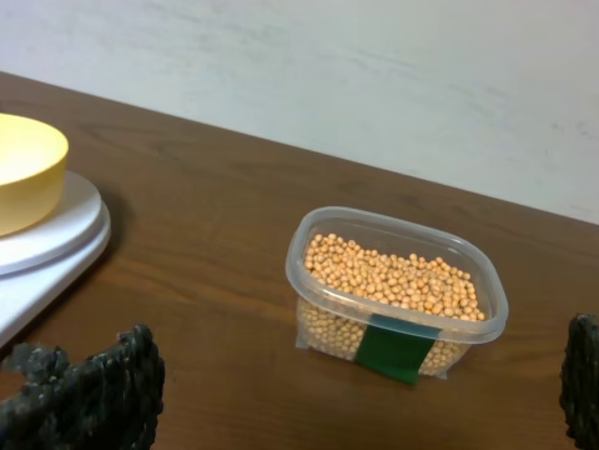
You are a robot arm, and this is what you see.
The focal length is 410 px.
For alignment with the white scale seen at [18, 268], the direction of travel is left.
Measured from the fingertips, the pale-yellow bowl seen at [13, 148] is 35 cm away.
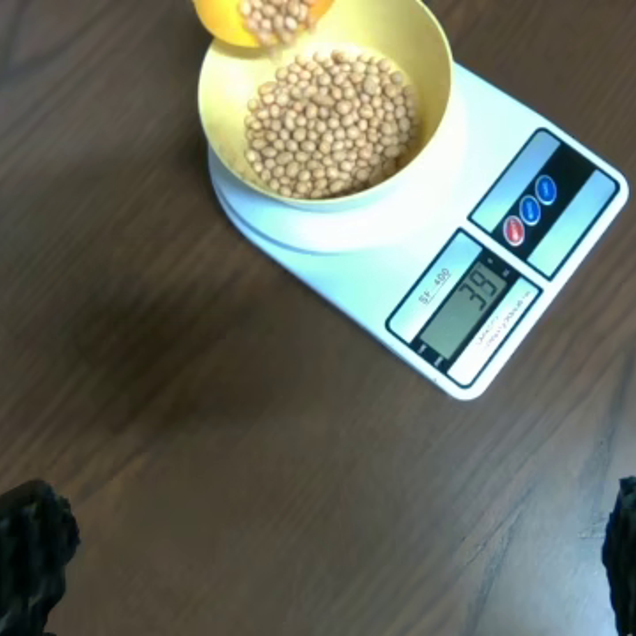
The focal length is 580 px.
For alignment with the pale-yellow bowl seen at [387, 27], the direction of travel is right.
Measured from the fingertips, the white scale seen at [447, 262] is 22 cm away.
